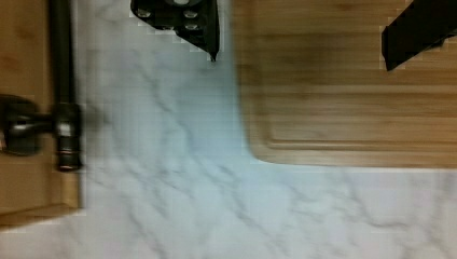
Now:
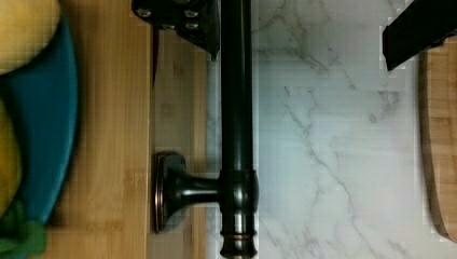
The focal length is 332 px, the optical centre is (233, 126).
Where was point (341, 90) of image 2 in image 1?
[180, 50]
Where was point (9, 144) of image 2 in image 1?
out of view
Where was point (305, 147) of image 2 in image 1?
[155, 98]
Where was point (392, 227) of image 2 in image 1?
[222, 154]
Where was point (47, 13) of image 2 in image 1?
out of view
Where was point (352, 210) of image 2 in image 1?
[192, 145]
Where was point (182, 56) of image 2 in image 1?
[33, 25]
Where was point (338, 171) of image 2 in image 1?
[181, 114]
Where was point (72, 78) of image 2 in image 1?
out of view
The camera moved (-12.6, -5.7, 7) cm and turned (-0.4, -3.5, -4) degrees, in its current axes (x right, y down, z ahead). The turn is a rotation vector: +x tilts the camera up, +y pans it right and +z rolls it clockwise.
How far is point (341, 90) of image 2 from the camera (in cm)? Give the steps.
In image 1: (180, 50)
Lens distortion: small
Without the rotation = (180, 50) rotated by (0.4, 3.5, 4) degrees = (206, 45)
Disparity in x = 206 - 341 = -135 px
Pixels from centre = 206 - 233 = -27 px
Depth = (focal length * move right - pixels from centre * move ahead) / disparity = (332 * (-12.6) - (-27) * 7) / (-135) = (-4183.2 - (-189)) / (-135) = -3994.2 / (-135) = 29.6 cm
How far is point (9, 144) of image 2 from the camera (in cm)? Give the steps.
In image 1: out of view, so can't triangulate
Estimated depth: about 17.5 cm
